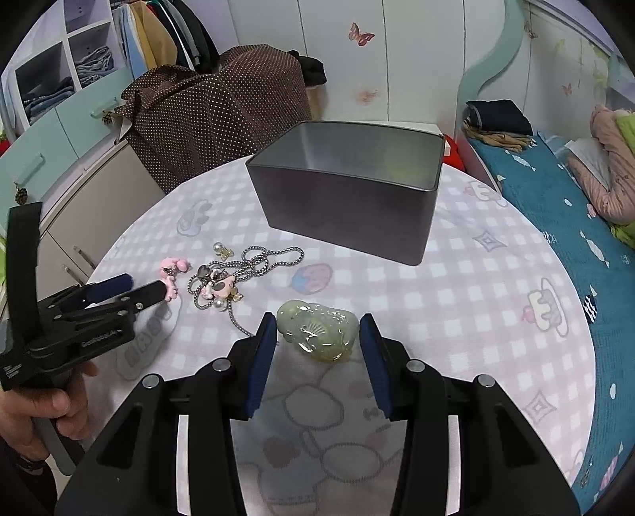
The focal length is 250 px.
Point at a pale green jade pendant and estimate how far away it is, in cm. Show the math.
Position in the image: (325, 332)
Edges: (309, 354), (322, 305)
Apparent span = √((322 − 309)² + (354 − 305)²) = 51 px
Actual span ≈ 2.7 cm
Distance = focal length × actual span / apparent span = 250 × 2.7 / 51 = 13.2 cm
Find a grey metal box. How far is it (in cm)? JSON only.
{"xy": [351, 185], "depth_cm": 14.7}
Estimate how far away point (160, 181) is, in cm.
77.2
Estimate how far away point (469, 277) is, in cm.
15.9
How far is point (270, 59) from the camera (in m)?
0.620
